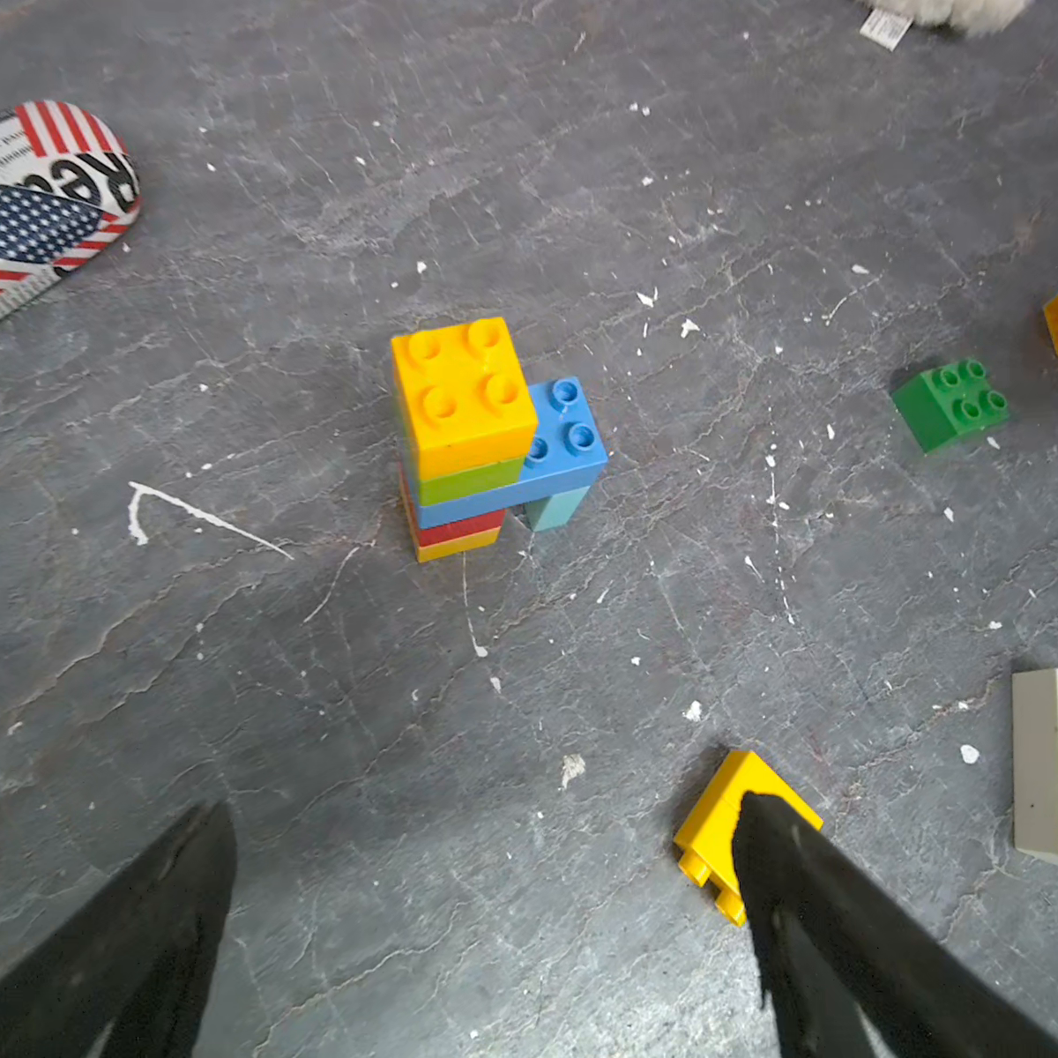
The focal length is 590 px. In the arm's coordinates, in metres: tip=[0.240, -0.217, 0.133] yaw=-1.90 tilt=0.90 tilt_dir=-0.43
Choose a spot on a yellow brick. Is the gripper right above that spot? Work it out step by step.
Yellow brick: at (466, 409)
Spot straight below the gripper: (443, 816)
Gap right in the picture: about -0.003 m
Gap up in the picture: about 0.090 m
Picture right, in the arm's axes = (cos(yaw), sin(yaw)) = (cos(-1.90), sin(-1.90)) = (-0.323, -0.946)
Picture up, in the arm's axes = (-sin(yaw), cos(yaw)) = (0.946, -0.323)
Move = gap right * picture right + gap up * picture up = -0.003 * (-0.323, -0.946) + 0.090 * (0.946, -0.323) = (0.086, -0.026) m
Goal = tip + move = (0.240, -0.217) + (0.086, -0.026) = (0.326, -0.243) m
Length of the move = sqrt(0.086^2 + (-0.026)^2) = 0.090 m
Lined up (within 0.02 m)? 0.090 >= 0.02, so no
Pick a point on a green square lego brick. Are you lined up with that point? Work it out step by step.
Green square lego brick: at (949, 402)
Spot straight below the gripper: (443, 816)
Gap right in the picture: about 0.223 m
Gap up in the picture: about 0.158 m
Picture right, in the arm's axes = (cos(yaw), sin(yaw)) = (cos(-1.90), sin(-1.90)) = (-0.323, -0.946)
Picture up, in the arm's axes = (-sin(yaw), cos(yaw)) = (0.946, -0.323)
Move = gap right * picture right + gap up * picture up = 0.223 * (-0.323, -0.946) + 0.158 * (0.946, -0.323) = (0.077, -0.262) m
Goal = tip + move = (0.240, -0.217) + (0.077, -0.262) = (0.317, -0.479) m
Length of the move = sqrt(0.077^2 + (-0.262)^2) = 0.273 m
Lined up (within 0.02 m)? 0.273 >= 0.02, so no
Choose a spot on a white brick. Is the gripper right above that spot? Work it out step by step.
White brick: at (1054, 699)
Spot straight below the gripper: (443, 816)
Gap right in the picture: about 0.229 m
Gap up in the picture: about 0.036 m
Picture right, in the arm's axes = (cos(yaw), sin(yaw)) = (cos(-1.90), sin(-1.90)) = (-0.323, -0.946)
Picture up, in the arm's axes = (-sin(yaw), cos(yaw)) = (0.946, -0.323)
Move = gap right * picture right + gap up * picture up = 0.229 * (-0.323, -0.946) + 0.036 * (0.946, -0.323) = (-0.040, -0.228) m
Goal = tip + move = (0.240, -0.217) + (-0.040, -0.228) = (0.200, -0.445) m
Length of the move = sqrt((-0.040)^2 + (-0.228)^2) = 0.231 m
Lined up (within 0.02 m)? 0.231 >= 0.02, so no
